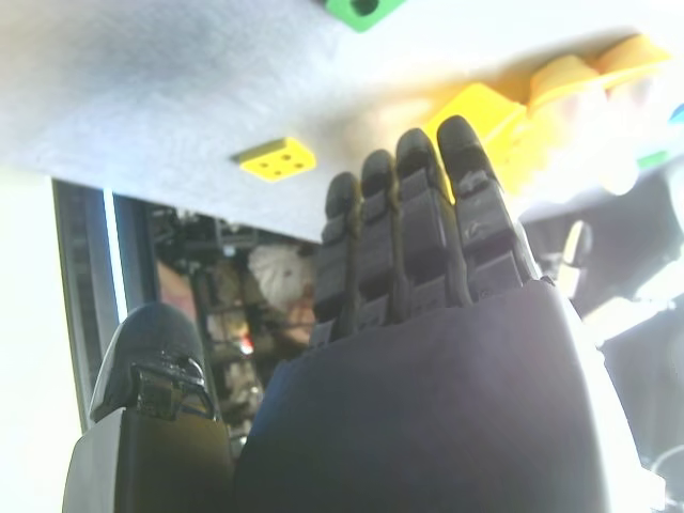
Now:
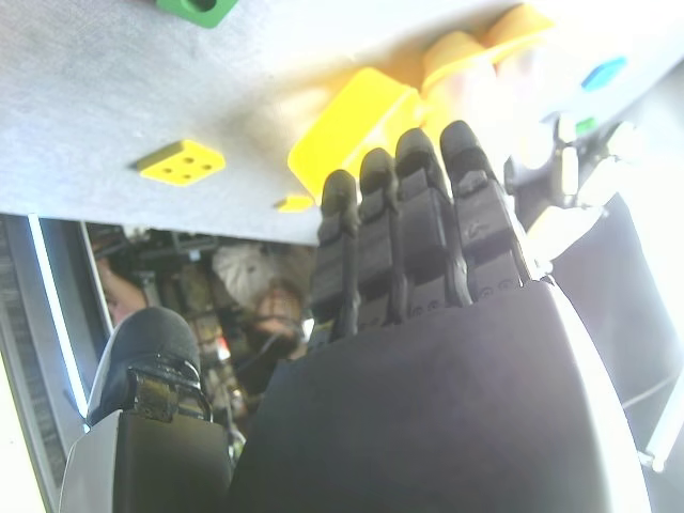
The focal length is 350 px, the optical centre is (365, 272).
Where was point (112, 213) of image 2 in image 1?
[197, 201]
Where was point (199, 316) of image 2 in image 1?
[227, 311]
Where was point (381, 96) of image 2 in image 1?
[491, 112]
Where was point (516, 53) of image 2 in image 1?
[631, 82]
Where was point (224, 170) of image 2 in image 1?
[312, 170]
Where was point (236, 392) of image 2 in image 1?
[254, 389]
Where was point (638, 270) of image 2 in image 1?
out of view
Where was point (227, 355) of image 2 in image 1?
[249, 351]
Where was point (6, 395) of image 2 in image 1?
[68, 366]
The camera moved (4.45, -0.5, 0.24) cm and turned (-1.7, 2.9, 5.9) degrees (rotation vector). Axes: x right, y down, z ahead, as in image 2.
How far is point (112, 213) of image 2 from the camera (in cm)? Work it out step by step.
Match in image 1: (197, 201)
Lens distortion: small
Corrected for the turn = (197, 201) rotated by (1.7, -2.9, -5.9) degrees = (166, 207)
Disparity in x = 166 - 112 = 54 px
Pixels from centre = 166 - 365 = -199 px
Depth = (focal length · move right - pixels from centre · move ahead) / disparity = (350 · 4.45 - (-199) · 0.24) / 54 = (1557.5 - (-47.76)) / 54 = 1605.26 / 54 = 29.7 cm
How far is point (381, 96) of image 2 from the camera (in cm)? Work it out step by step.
Match in image 1: (491, 112)
Lens distortion: small
Corrected for the turn = (491, 112) rotated by (1.7, -2.9, -5.9) degrees = (456, 91)
Disparity in x = 456 - 381 = 75 px
Pixels from centre = 456 - 365 = 91 px
Depth = (focal length · move right - pixels from centre · move ahead) / disparity = (350 · 4.45 - 91 · 0.24) / 75 = (1557.5 - 21.84) / 75 = 1535.66 / 75 = 20.5 cm
